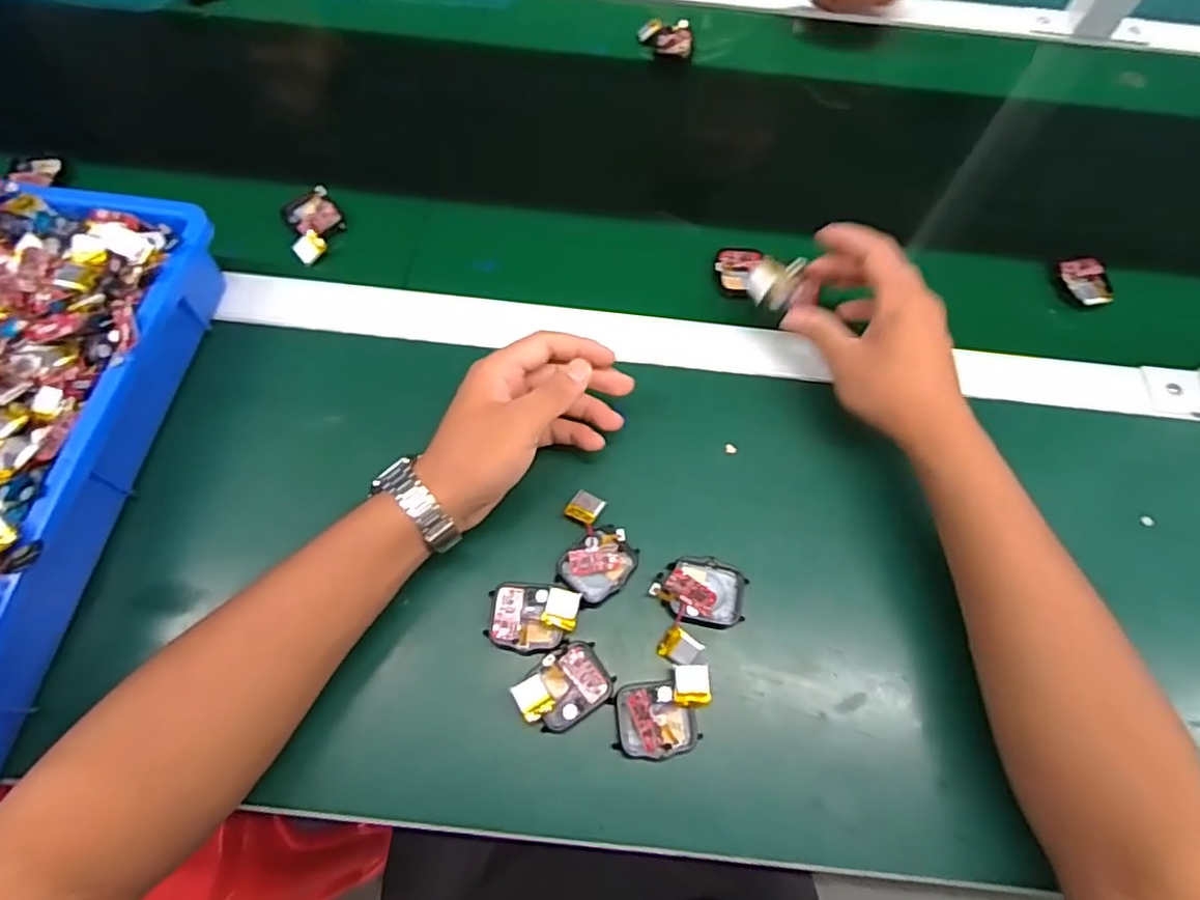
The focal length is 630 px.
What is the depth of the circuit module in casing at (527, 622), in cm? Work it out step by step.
Edge pixels: (490, 618), (576, 618)
Actual size ≈ 5.0 cm
Size in the image = 576 - 490 = 86 px
Depth = focal length × actual size / size in the image = 630 × 5.0 / 86 = 36.6 cm
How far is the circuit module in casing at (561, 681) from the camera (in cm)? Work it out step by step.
Edge pixels: (521, 717), (602, 663)
Actual size ≈ 5.4 cm
Size in the image = √((602 - 521)² + (717 - 663)²) = 97 px
Depth = focal length × actual size / size in the image = 630 × 5.4 / 97 = 35.1 cm
